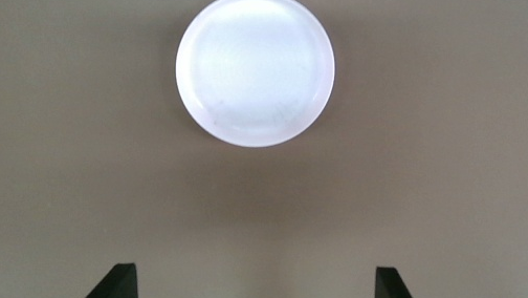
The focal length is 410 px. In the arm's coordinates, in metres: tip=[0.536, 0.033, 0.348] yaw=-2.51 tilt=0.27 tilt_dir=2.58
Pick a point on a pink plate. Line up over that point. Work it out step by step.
Pink plate: at (256, 67)
Where the gripper would land: (244, 74)
Gap right in the picture: about 0.013 m
Gap up in the picture: about 0.008 m
Picture right, in the arm's axes = (cos(yaw), sin(yaw)) = (cos(-2.51), sin(-2.51)) = (-0.807, -0.590)
Picture up, in the arm's axes = (-sin(yaw), cos(yaw)) = (0.590, -0.807)
Move = gap right * picture right + gap up * picture up = 0.013 * (-0.807, -0.590) + 0.008 * (0.590, -0.807) = (-0.006, -0.014) m
Goal = tip + move = (0.536, 0.033) + (-0.006, -0.014) = (0.530, 0.019) m
Distance to move = sqrt((-0.006)^2 + (-0.014)^2) = 0.015 m
Already lined up (within 0.02 m)? 0.015 < 0.02, so yes
